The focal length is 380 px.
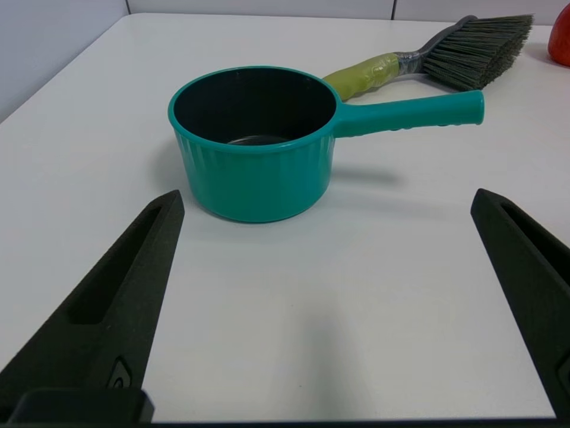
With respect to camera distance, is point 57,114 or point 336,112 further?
point 57,114

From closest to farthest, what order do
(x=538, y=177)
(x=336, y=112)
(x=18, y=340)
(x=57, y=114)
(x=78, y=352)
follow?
(x=78, y=352), (x=18, y=340), (x=336, y=112), (x=538, y=177), (x=57, y=114)

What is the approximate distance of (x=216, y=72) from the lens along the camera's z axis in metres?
0.287

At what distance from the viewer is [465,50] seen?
1.313ft

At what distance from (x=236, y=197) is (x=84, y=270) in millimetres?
100

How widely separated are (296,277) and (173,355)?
0.079m

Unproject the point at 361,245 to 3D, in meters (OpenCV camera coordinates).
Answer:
(0.049, 0.020, 0.243)

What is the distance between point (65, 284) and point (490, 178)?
0.998 ft

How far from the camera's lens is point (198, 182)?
25.0cm

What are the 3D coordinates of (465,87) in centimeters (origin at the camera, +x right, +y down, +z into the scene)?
(19.1, -13.4, 39.7)

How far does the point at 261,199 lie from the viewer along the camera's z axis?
24.2 centimetres

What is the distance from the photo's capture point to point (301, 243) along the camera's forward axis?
0.246 metres

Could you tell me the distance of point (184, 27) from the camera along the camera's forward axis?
1.864 feet

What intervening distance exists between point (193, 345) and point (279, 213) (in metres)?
0.100

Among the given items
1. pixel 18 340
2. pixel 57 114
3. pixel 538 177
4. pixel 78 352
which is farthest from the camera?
pixel 57 114

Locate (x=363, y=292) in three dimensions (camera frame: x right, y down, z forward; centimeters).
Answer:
(4.5, 4.5, 21.7)

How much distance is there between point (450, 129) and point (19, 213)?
0.354 meters

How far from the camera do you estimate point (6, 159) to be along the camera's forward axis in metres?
0.324

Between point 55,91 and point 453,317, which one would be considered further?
point 55,91

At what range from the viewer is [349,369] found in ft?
0.600

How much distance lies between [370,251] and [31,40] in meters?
0.423

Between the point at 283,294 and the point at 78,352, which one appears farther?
the point at 283,294

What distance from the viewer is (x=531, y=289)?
0.290ft
